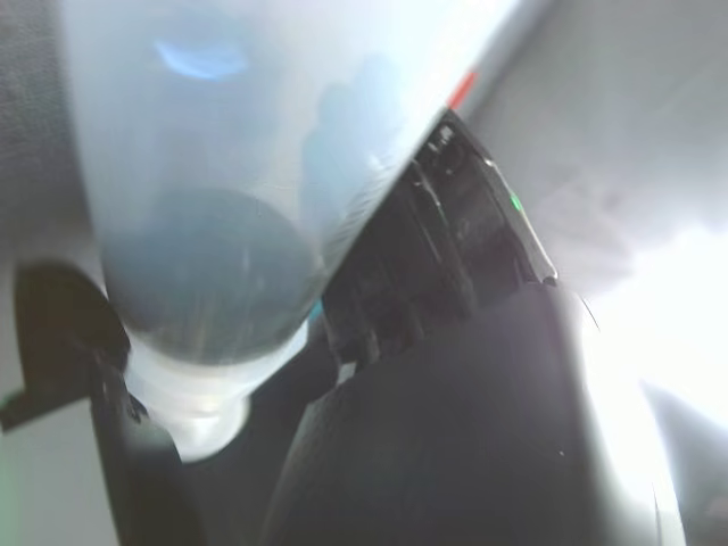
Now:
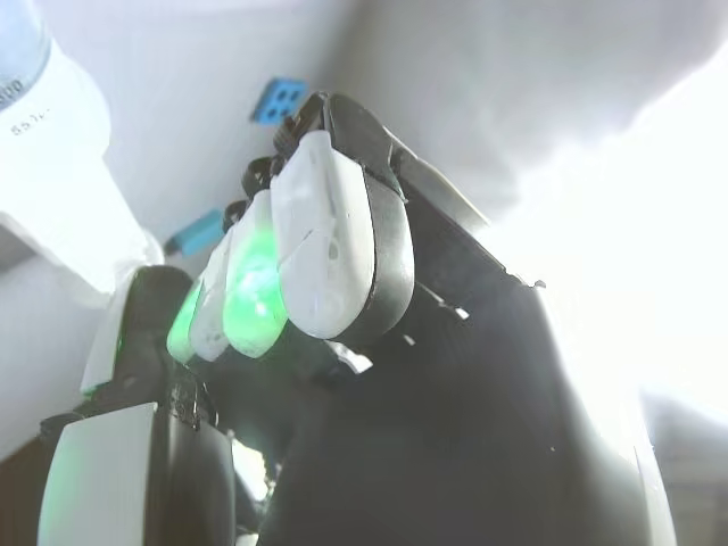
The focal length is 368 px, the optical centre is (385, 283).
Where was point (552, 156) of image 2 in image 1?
[674, 237]
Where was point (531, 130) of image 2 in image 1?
[652, 212]
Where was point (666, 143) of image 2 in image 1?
out of view
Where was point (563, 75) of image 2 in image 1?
[693, 164]
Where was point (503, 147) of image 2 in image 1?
[618, 226]
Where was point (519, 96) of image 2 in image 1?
[640, 181]
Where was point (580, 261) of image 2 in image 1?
[699, 336]
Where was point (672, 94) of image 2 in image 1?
out of view
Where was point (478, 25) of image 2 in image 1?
[600, 118]
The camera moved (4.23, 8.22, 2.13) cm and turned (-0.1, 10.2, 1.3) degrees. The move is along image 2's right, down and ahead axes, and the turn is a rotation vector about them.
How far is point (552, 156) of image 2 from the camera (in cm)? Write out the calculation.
Match in image 1: (674, 237)
Lens distortion: small
With the camera's turn undone = (674, 237) rotated by (0.1, -10.2, -1.3) degrees = (579, 236)
Shift in y = 236 - 156 = 80 px
Pixels from centre = 236 - 283 = -47 px
Depth = (focal length * move down - pixels from centre * move ahead) / shift = (368 * 8.22 - (-47) * 2.13) / 80 = (3024.96 - (-100.11)) / 80 = 3125.07 / 80 = 39.1 cm
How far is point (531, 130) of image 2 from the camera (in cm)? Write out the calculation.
Match in image 1: (652, 212)
Lens distortion: small
With the camera's turn undone = (652, 212) rotated by (0.1, -10.2, -1.3) degrees = (561, 214)
Shift in y = 214 - 130 = 84 px
Pixels from centre = 214 - 283 = -69 px
Depth = (focal length * move down - pixels from centre * move ahead) / shift = (368 * 8.22 - (-69) * 2.13) / 84 = (3024.96 - (-146.97)) / 84 = 3171.93 / 84 = 37.8 cm
